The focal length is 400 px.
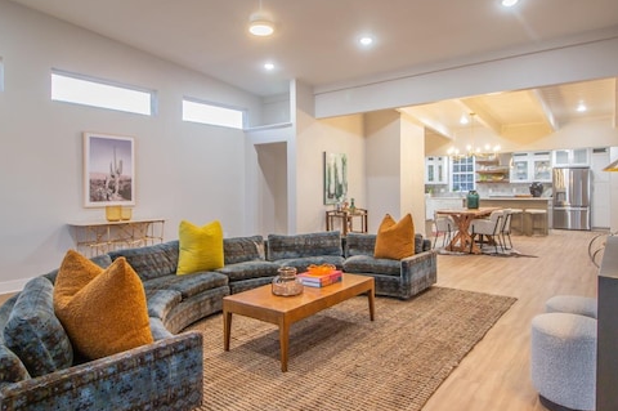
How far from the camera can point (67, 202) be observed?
5310 millimetres

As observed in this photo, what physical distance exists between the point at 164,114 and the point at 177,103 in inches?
12.8

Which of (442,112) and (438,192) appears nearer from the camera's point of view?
(442,112)

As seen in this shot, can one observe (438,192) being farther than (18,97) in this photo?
Yes

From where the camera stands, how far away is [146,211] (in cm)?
612

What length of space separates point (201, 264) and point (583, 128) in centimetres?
1176

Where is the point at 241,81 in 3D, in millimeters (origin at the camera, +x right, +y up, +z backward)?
(-1237, 2263, -7485)

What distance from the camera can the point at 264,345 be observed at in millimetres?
3104

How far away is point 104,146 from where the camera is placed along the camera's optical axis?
5661mm

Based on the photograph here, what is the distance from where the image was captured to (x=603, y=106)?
9582 mm

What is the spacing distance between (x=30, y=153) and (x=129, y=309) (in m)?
4.08

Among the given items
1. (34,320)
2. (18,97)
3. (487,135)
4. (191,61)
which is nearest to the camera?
(34,320)

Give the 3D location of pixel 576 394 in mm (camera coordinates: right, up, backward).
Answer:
(1417, -1004, -2058)

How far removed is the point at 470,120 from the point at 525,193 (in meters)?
3.32

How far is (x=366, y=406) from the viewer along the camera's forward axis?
2194 mm

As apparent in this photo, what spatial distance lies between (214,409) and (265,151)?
6.29 metres

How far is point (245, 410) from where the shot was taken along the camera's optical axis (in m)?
2.18

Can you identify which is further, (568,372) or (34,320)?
(568,372)

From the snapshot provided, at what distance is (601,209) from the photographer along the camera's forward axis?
37.5 ft

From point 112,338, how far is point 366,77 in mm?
6200

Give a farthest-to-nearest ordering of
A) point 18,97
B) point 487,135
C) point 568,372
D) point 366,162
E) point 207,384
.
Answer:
point 487,135 > point 366,162 > point 18,97 > point 207,384 > point 568,372

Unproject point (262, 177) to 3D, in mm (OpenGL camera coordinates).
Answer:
(-917, 547, -7905)

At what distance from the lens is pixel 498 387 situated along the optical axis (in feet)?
7.99
